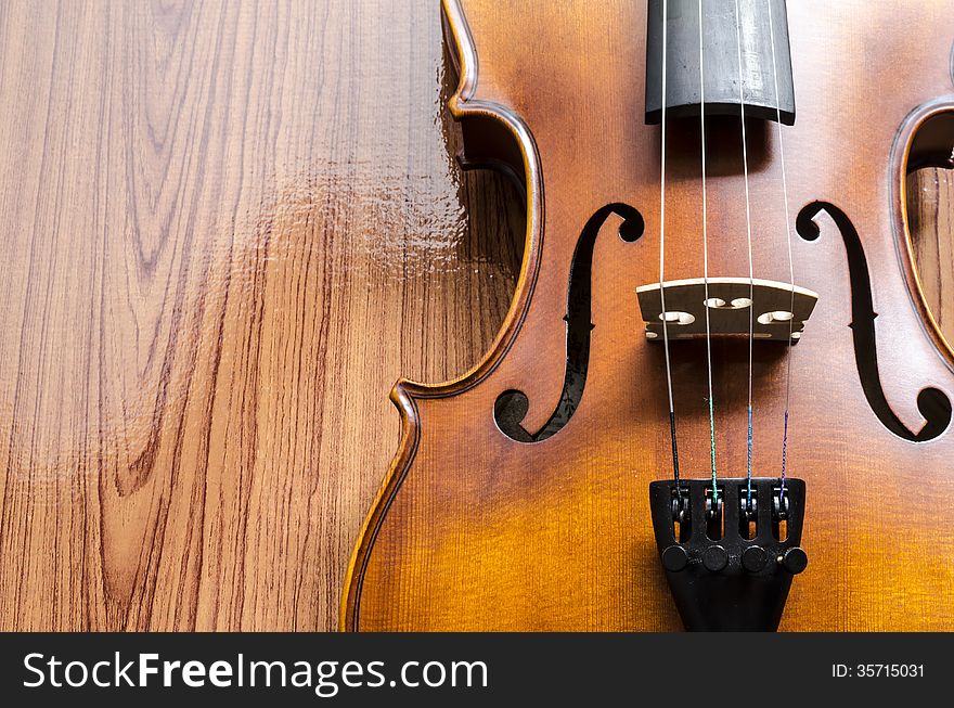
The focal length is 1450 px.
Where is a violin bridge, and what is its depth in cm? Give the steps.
Pixel: (725, 308)
Edge pixels: (641, 308), (814, 308)
Apparent span = 814 - 641 = 173 px
True span ≈ 4.3 cm
Depth = focal length * true span / apparent span = 1450 * 4.3 / 173 = 36.0 cm
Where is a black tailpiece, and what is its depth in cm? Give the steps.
Pixel: (730, 549)
Edge pixels: (710, 480), (752, 630)
Apparent span = sqrt((752 - 710)^2 + (630 - 480)^2) = 156 px
True span ≈ 3.5 cm
Depth = focal length * true span / apparent span = 1450 * 3.5 / 156 = 32.5 cm
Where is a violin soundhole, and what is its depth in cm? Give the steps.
Pixel: (576, 333)
Edge pixels: (526, 441), (621, 205)
Apparent span = sqrt((621 - 526)^2 + (441 - 205)^2) = 254 px
True span ≈ 6.5 cm
Depth = focal length * true span / apparent span = 1450 * 6.5 / 254 = 37.1 cm
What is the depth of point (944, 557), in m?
0.343
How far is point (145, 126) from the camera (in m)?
0.470
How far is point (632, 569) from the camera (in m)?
0.344
